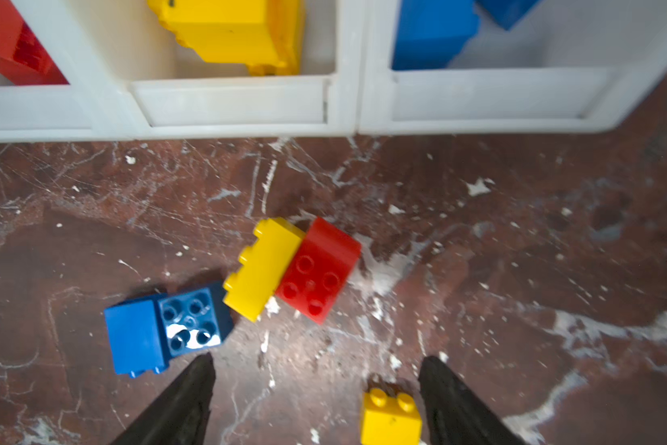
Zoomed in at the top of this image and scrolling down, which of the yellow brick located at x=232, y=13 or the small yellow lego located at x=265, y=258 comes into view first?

the yellow brick

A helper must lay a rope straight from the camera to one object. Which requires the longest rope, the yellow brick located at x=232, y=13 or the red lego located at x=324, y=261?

the red lego

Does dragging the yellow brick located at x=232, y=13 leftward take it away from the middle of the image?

yes

